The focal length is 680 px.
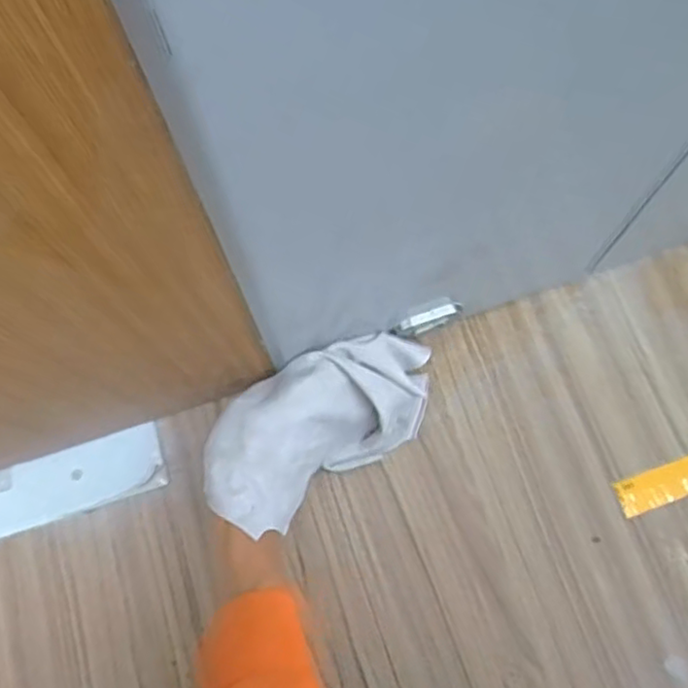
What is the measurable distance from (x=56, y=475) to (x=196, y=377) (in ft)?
0.568

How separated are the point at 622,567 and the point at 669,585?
0.040 m

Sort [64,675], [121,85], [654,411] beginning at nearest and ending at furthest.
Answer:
[121,85] < [64,675] < [654,411]

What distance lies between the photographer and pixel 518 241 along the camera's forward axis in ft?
2.024

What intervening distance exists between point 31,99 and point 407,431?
431 mm

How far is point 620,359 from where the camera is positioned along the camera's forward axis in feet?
2.015

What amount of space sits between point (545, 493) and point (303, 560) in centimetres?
21.3

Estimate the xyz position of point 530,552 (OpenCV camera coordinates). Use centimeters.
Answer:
(15.5, 17.4, 56.3)

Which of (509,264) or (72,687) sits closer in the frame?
(72,687)

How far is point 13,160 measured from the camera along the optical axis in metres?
0.242

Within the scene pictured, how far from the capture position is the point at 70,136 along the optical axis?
0.240m

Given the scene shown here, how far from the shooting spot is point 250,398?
52.4 centimetres

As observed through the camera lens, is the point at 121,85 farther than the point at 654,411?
No

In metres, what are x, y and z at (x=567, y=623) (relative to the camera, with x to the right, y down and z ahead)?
(0.180, 0.225, 0.545)

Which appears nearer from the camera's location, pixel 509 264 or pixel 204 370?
pixel 204 370

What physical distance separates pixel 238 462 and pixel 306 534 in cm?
11.5

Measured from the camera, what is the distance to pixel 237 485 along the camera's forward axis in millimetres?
487

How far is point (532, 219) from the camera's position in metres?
0.609

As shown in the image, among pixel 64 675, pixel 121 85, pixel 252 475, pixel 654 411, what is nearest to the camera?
pixel 121 85

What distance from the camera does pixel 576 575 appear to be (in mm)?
557

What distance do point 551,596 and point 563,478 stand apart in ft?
0.319

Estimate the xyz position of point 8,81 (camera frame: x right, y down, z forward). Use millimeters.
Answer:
(-103, -81, 207)

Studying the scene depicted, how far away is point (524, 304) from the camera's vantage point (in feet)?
2.053
